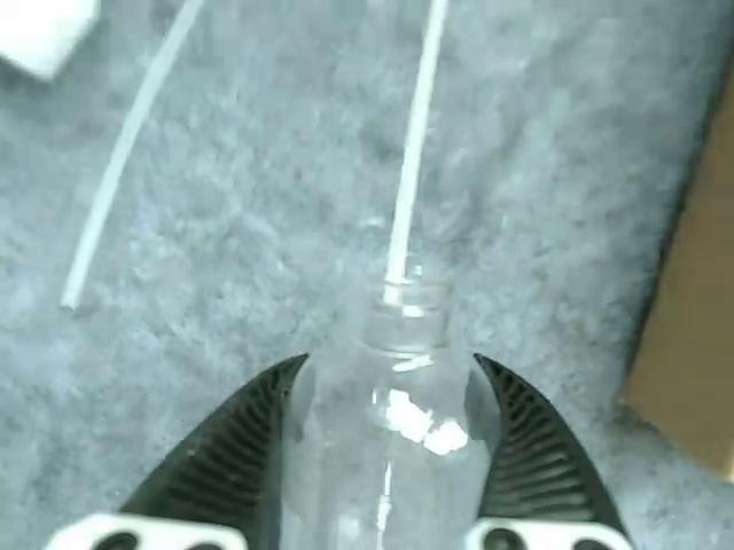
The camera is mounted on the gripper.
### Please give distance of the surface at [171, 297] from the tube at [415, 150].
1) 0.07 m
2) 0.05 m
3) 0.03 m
1) 0.07 m

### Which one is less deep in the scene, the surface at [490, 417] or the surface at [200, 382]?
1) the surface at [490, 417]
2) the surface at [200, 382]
1) the surface at [490, 417]

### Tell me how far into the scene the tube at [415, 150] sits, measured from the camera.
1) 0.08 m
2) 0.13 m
2) 0.13 m

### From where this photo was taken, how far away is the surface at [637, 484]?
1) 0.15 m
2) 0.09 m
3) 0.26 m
1) 0.15 m

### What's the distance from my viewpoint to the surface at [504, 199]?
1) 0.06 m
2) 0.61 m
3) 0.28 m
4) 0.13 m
4) 0.13 m

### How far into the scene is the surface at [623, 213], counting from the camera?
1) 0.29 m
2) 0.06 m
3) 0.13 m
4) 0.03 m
3) 0.13 m

